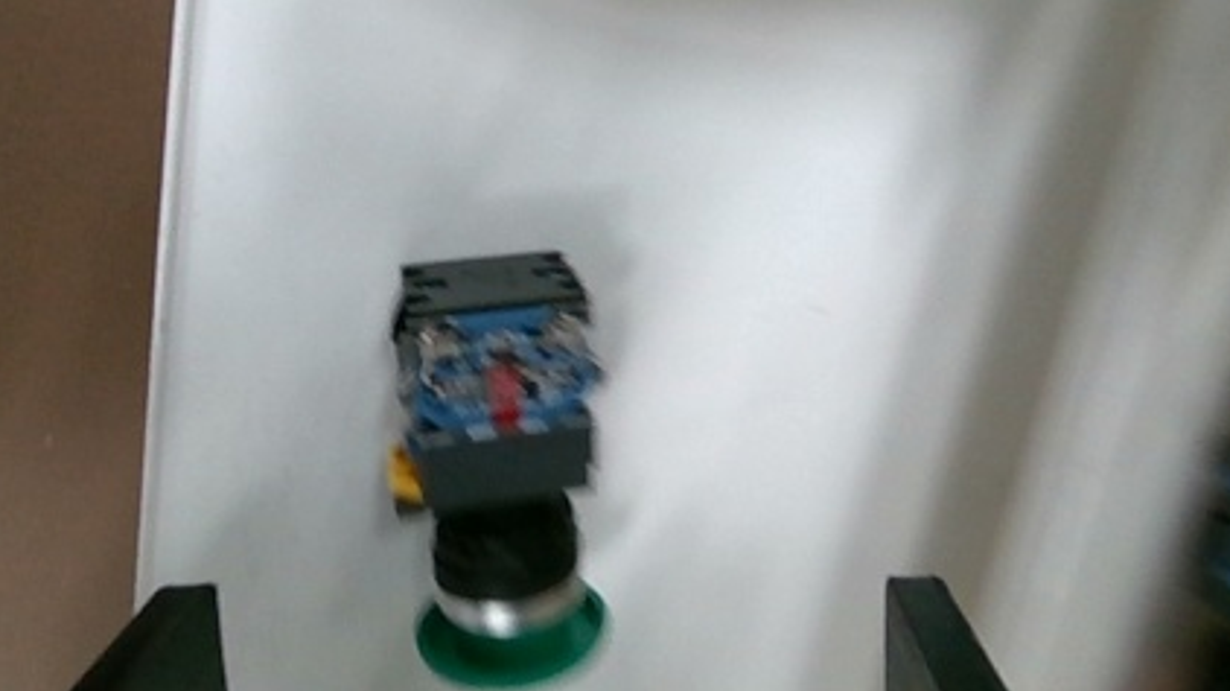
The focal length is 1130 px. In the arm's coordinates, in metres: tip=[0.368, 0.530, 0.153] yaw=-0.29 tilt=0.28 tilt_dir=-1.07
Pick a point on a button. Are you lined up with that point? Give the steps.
Button: pixel (496, 462)
Spot straight below the gripper: (492, 342)
Offset right in the picture: about 0.000 m
Offset up in the picture: about -0.023 m
Picture right, in the arm's axes = (cos(yaw), sin(yaw)) = (cos(-0.29), sin(-0.29)) = (0.958, -0.286)
Picture up, in the arm's axes = (-sin(yaw), cos(yaw)) = (0.286, 0.958)
Move = offset right * picture right + offset up * picture up = 0.000 * (0.958, -0.286) + (-0.023) * (0.286, 0.958) = (-0.007, -0.022) m
Goal = tip + move = (0.368, 0.530) + (-0.007, -0.022) = (0.361, 0.508) m
Distance to move = sqrt((-0.007)^2 + (-0.022)^2) = 0.023 m
Lined up (within 0.02 m)? 0.023 >= 0.02, so no
